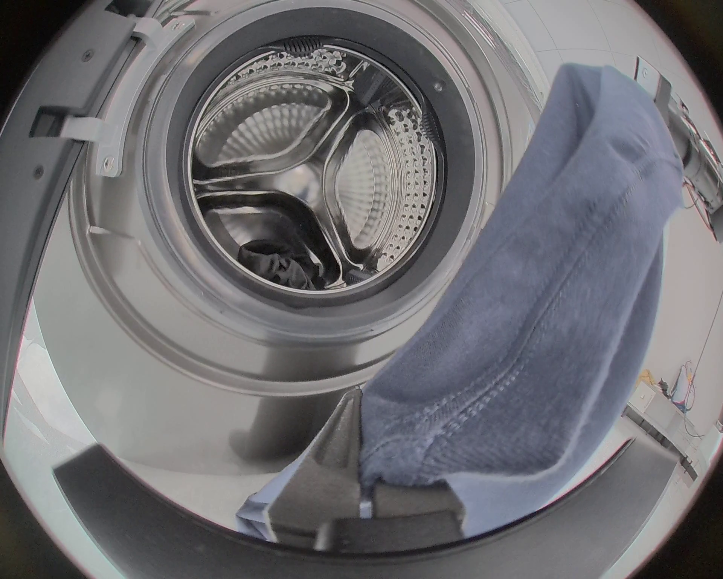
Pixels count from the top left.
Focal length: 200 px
The spot at pixel (341, 336) has a depth from the camera of 19 centimetres.
The distance between the lens and the spot at pixel (313, 376) is 19 centimetres.
In terms of distance to the camera, between the spot at pixel (449, 130) and the spot at pixel (432, 219) the larger belongs to the spot at pixel (432, 219).
The camera is separated from the spot at pixel (325, 331) by 18 centimetres.
The camera sees the spot at pixel (218, 265) at a depth of 15 centimetres.
The distance separating the spot at pixel (218, 265) and the spot at pixel (341, 336) is roughly 13 centimetres.
The spot at pixel (451, 250) appears at a camera distance of 21 centimetres.
The spot at pixel (325, 331) lies at a distance from the spot at pixel (432, 219) of about 20 centimetres.
